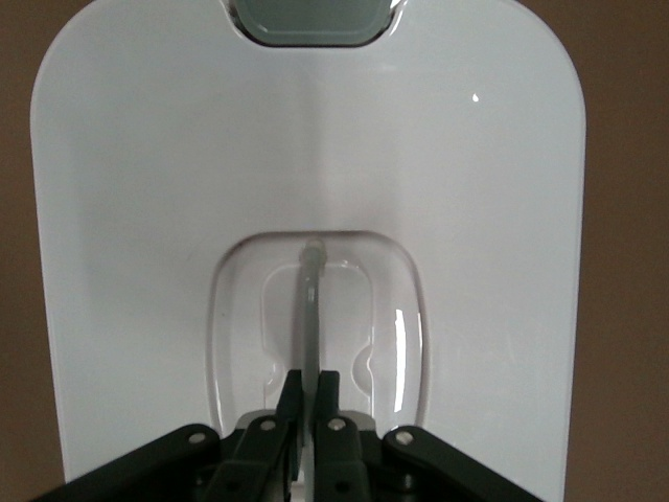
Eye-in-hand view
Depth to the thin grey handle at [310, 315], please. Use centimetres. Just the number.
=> 16.8
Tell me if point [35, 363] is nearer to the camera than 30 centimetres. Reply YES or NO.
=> YES.
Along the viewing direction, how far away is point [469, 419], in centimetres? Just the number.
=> 18.5
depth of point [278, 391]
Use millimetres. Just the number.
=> 183
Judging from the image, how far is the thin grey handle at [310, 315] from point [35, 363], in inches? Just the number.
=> 4.9
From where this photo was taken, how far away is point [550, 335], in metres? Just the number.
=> 0.180
